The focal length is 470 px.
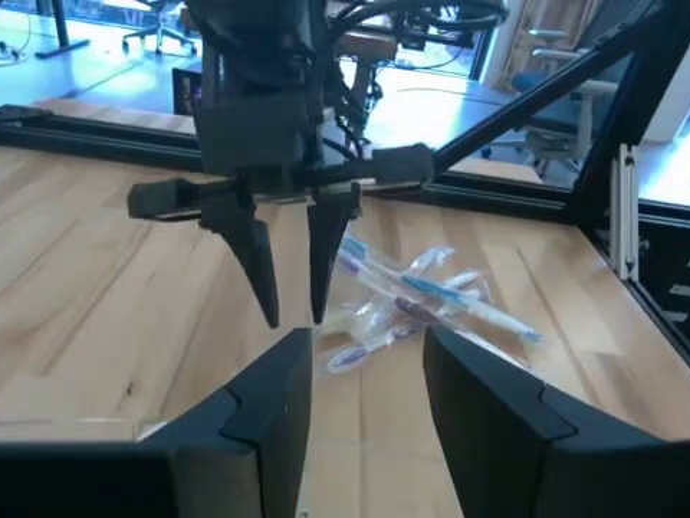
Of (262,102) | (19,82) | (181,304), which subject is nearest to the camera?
(262,102)

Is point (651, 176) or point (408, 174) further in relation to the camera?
point (651, 176)

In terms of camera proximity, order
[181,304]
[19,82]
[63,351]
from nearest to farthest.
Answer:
1. [63,351]
2. [181,304]
3. [19,82]

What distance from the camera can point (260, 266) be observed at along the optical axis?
0.927 ft

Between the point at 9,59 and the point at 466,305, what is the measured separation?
14.287ft

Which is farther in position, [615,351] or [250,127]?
[615,351]

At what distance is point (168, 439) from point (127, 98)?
138.00 inches

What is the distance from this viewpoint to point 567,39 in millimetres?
3461

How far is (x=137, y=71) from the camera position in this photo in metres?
3.599

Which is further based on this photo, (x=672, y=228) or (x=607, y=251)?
(x=672, y=228)

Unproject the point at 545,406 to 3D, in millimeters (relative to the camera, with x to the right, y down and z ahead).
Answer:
(29, 21, 68)

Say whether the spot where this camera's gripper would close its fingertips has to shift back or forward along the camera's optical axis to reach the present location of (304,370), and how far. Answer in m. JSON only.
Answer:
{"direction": "back", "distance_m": 0.025}

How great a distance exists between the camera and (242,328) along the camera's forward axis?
0.348 meters

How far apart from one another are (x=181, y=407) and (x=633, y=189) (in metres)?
0.509

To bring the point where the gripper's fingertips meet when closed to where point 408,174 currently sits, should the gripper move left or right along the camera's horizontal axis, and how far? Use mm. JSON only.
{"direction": "right", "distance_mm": 29}

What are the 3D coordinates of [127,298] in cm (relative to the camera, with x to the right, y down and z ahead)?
(-16.9, 3.1, 35.6)

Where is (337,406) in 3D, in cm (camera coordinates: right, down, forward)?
(-0.5, 9.5, 30.1)

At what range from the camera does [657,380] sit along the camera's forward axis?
36.9 centimetres

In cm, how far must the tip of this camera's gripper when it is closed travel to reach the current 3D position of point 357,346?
22.6

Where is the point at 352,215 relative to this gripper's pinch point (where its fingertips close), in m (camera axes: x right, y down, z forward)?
(-0.002, -0.046, 0.171)

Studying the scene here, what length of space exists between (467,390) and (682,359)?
1.364ft

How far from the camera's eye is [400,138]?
3015 mm

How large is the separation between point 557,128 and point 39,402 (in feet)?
7.766

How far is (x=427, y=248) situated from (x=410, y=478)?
0.265m

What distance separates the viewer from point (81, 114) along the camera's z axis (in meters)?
0.636

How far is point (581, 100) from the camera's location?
227.4 cm

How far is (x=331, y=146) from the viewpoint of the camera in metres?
0.275
